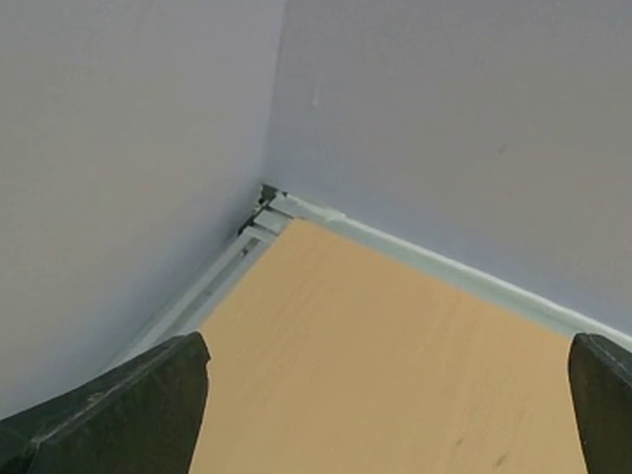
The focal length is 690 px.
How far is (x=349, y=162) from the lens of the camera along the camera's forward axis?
656 mm

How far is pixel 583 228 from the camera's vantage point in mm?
577

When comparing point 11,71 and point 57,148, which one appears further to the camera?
point 57,148

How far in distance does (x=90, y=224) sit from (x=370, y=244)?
0.285 m

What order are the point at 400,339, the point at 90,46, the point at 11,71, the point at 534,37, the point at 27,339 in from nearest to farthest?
1. the point at 11,71
2. the point at 90,46
3. the point at 27,339
4. the point at 534,37
5. the point at 400,339

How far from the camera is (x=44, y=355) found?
47.5 centimetres

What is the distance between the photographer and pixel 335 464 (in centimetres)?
47.1

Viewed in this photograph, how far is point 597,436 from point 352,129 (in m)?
0.527

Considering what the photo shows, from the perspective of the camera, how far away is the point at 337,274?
619 mm

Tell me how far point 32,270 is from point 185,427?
0.317 m

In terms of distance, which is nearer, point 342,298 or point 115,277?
point 115,277

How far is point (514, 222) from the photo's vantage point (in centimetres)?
60.7

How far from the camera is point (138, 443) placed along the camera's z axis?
118 millimetres

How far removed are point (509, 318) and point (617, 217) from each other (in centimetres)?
13.0

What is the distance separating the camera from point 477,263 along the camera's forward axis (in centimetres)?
65.4

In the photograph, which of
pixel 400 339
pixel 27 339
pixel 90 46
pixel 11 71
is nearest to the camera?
pixel 11 71

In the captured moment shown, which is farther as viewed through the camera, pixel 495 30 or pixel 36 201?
pixel 495 30

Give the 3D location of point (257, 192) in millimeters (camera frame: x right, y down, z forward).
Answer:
(-57, -44, 717)

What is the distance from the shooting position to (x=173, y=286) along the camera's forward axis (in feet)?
2.007

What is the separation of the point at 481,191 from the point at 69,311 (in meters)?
0.346

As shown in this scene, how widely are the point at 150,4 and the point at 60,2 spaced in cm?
7.5

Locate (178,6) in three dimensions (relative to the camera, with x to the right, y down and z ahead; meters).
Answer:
(-0.083, -0.142, 0.448)

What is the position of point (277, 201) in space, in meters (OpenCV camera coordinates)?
(-0.037, -0.035, 0.707)
